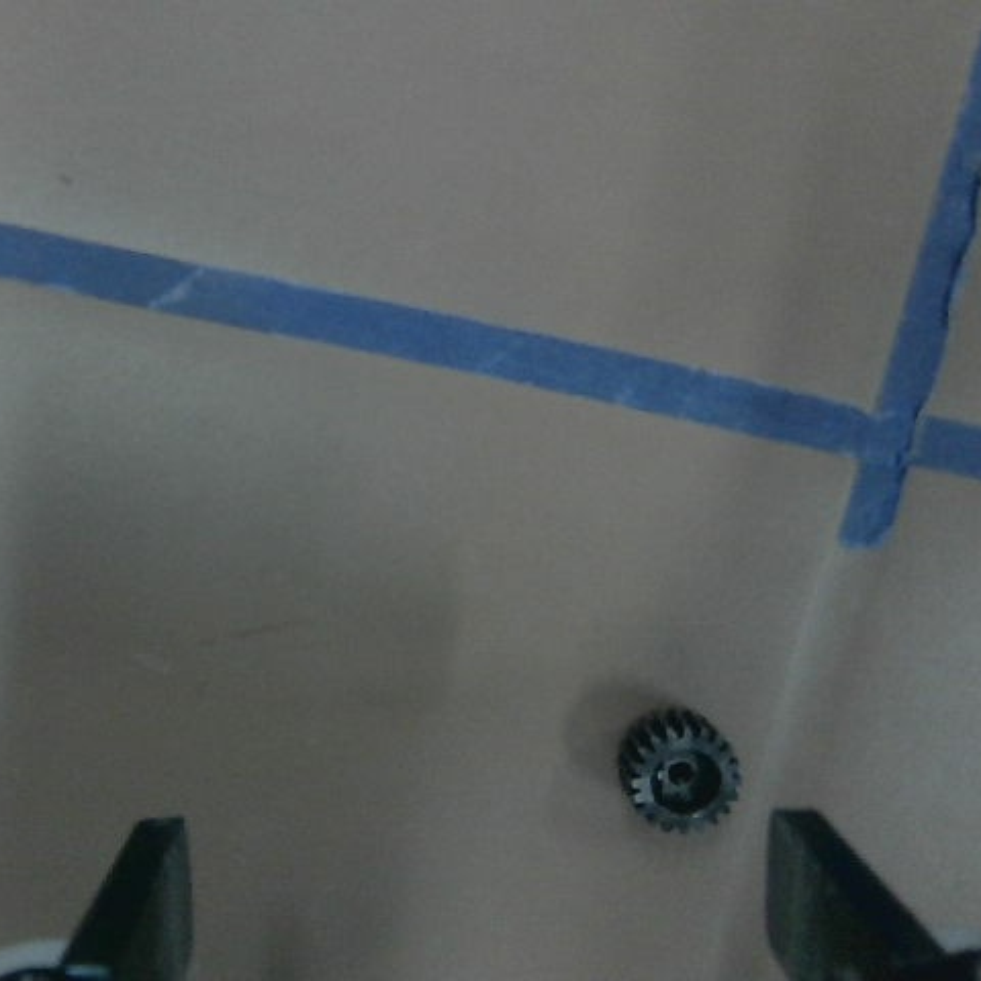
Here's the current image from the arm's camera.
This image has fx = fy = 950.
Input: the small black bearing gear less than 3 inches from the end effector fingertips
Return a boolean.
Output: true
